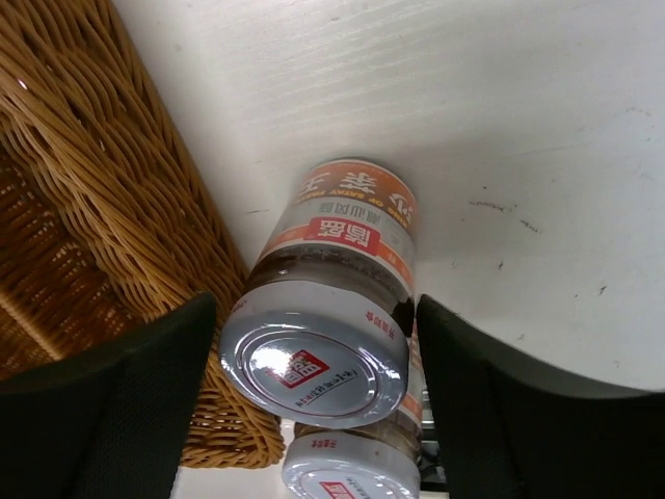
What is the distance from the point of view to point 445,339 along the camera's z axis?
110 millimetres

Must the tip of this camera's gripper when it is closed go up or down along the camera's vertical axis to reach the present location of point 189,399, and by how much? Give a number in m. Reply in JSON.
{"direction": "down", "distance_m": 0.026}

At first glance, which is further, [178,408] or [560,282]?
[560,282]

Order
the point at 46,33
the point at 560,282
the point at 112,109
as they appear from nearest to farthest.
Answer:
the point at 46,33, the point at 112,109, the point at 560,282

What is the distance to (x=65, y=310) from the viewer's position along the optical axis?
8.94 inches

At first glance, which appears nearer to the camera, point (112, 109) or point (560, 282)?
point (112, 109)

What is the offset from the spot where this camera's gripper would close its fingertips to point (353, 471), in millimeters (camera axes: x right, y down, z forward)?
(15, 71, 15)

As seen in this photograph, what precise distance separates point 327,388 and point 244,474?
14.50 inches

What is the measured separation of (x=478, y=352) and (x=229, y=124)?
14.4cm

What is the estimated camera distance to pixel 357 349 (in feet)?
0.38

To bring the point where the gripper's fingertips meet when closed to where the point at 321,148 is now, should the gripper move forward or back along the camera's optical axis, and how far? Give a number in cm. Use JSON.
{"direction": "forward", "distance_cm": 3.0}

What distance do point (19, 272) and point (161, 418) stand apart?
16.0 cm

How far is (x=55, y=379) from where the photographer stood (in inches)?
2.74

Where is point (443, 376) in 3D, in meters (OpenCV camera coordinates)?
(0.030, 0.033, 0.111)

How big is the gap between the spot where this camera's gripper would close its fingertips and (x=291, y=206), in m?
0.04

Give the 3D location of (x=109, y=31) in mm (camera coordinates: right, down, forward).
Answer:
(-86, -86, 154)

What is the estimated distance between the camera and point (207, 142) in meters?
0.19

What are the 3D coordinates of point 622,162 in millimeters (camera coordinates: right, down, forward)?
(114, -37, 158)

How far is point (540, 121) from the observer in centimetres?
15.5

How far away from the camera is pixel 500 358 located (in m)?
0.09

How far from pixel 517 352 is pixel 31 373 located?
0.10 metres

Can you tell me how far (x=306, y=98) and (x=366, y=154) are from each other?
0.113 feet

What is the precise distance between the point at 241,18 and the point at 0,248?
0.536ft

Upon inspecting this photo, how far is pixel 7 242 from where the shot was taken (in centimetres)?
20.2

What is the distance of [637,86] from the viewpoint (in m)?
0.14

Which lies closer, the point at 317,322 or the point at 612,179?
the point at 317,322

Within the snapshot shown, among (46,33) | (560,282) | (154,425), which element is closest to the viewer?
(154,425)
